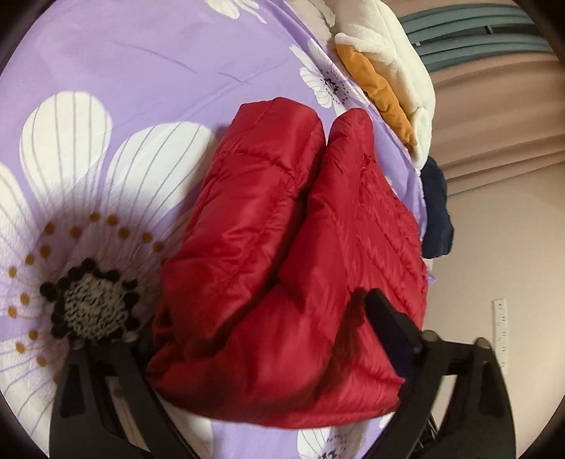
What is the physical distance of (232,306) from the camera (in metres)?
0.067

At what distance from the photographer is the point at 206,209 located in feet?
0.281

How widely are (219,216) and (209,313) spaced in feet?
0.118

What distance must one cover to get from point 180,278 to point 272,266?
35 mm

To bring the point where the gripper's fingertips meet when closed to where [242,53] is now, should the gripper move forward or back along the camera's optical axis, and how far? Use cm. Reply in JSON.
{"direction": "forward", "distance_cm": 6.2}

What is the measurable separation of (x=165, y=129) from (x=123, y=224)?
69 mm

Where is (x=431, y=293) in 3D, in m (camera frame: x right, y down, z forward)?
(0.844, 0.354, 1.001)

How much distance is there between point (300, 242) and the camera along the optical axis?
8.8 centimetres

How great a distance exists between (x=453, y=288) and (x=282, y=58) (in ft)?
4.282

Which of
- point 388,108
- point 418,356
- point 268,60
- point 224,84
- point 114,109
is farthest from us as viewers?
point 388,108

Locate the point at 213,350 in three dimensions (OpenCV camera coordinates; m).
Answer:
(-0.023, 0.039, 0.061)

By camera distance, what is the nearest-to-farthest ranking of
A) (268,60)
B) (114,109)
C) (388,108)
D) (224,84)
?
(114,109) → (224,84) → (268,60) → (388,108)

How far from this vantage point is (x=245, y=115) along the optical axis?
0.112m

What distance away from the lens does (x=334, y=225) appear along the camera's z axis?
93mm

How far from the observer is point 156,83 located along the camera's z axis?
0.369 feet

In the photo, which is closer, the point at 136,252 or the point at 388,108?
the point at 136,252

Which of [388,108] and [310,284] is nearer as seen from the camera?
[310,284]

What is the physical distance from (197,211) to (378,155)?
0.489m

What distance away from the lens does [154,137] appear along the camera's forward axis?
112 millimetres

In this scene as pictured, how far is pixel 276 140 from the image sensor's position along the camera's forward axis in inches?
3.96

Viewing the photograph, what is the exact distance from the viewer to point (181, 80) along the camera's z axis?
130mm

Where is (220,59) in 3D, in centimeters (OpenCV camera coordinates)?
(-6.4, -17.6, 16.5)

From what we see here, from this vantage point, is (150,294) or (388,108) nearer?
(150,294)

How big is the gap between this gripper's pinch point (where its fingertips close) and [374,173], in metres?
0.131

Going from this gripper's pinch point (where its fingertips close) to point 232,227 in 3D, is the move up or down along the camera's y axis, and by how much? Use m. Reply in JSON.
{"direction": "up", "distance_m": 0.036}

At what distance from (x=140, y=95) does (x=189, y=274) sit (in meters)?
0.129

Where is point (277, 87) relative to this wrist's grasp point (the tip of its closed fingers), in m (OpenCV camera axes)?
(-0.007, -0.215, 0.100)
